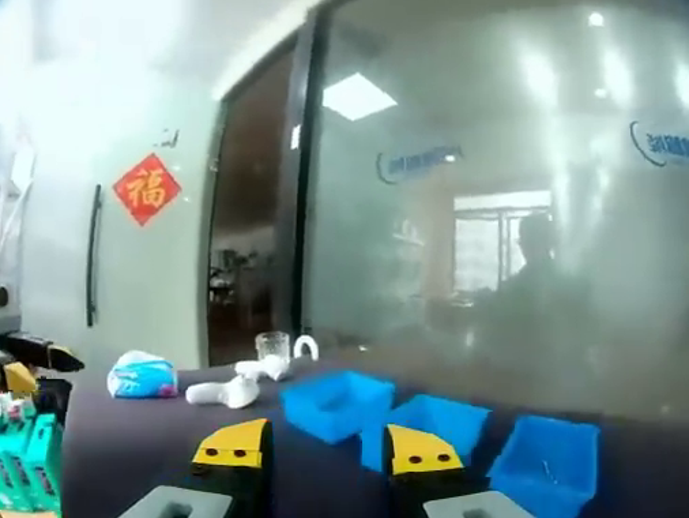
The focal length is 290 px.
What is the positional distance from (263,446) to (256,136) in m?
1.531

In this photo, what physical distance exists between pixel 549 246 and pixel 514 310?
14.5 cm

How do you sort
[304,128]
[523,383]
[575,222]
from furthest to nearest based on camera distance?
[304,128], [523,383], [575,222]

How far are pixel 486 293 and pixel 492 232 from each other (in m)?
0.125

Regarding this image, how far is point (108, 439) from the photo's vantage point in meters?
0.236

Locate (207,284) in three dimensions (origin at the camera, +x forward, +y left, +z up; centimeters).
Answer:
(162.6, 83.7, -14.1)

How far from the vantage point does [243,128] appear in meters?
1.489

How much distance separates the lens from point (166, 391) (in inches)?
16.26

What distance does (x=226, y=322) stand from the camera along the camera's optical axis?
1509 mm

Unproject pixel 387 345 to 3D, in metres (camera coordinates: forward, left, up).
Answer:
(0.707, -0.111, -0.219)

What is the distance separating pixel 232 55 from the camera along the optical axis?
64.01 inches

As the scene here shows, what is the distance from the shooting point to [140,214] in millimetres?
1365

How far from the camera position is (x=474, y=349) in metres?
0.543

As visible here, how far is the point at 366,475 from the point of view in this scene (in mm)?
267

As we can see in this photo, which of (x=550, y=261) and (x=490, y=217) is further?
(x=490, y=217)

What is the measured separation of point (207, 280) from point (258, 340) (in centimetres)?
112.7

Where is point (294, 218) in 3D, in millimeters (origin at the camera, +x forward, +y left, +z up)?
(935, 162, 133)

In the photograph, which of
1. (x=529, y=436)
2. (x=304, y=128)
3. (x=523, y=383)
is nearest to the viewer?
(x=529, y=436)

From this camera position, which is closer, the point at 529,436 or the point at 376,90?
the point at 529,436

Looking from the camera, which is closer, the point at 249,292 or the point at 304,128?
the point at 304,128

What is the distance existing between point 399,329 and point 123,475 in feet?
2.097

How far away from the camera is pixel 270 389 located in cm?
53.5

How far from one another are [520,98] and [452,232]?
0.355m
